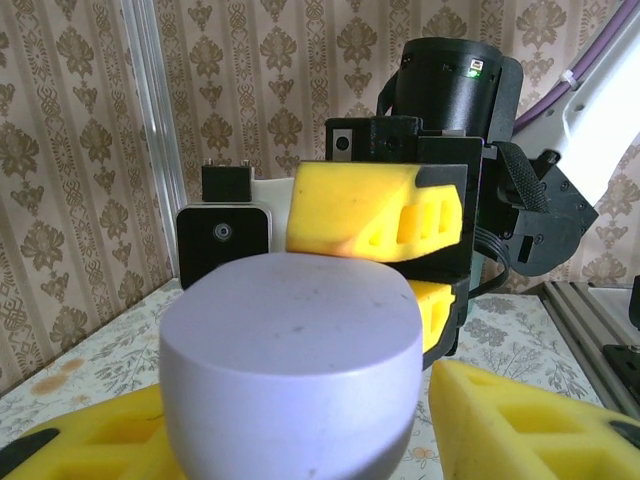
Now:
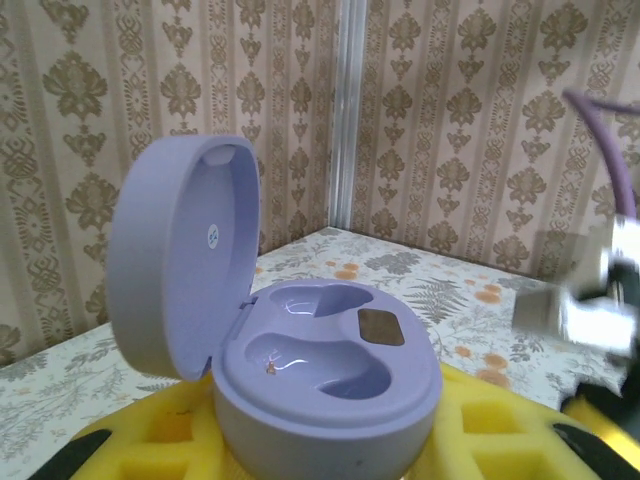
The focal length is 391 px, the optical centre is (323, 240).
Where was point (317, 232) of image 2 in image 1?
[159, 289]
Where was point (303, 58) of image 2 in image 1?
[88, 97]
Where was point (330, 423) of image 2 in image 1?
moved
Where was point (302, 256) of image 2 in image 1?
[138, 327]
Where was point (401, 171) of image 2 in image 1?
hidden
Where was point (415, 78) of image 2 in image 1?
[229, 104]
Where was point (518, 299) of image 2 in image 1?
moved
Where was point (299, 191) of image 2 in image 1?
[123, 249]
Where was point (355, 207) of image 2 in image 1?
hidden
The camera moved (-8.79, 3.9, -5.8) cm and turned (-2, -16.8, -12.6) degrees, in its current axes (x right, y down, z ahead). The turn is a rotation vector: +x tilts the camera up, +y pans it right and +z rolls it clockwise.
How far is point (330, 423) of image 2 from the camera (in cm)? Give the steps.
Match in image 1: it moved, so can't triangulate
Depth by eye ≈ 5.1 cm
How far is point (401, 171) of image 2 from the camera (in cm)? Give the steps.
Match in image 1: hidden, so can't triangulate
Depth by eye ≈ 86.8 cm
